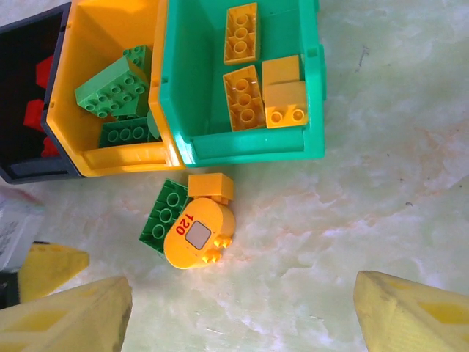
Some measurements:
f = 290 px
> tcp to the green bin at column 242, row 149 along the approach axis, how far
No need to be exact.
6 in
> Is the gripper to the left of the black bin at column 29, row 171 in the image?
No
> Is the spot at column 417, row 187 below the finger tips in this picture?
No
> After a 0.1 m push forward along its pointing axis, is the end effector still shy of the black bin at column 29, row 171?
Yes
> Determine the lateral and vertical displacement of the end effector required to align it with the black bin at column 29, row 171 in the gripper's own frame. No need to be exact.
9 in to the left, 2 in down
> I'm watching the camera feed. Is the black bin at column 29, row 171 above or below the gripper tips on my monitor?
Above
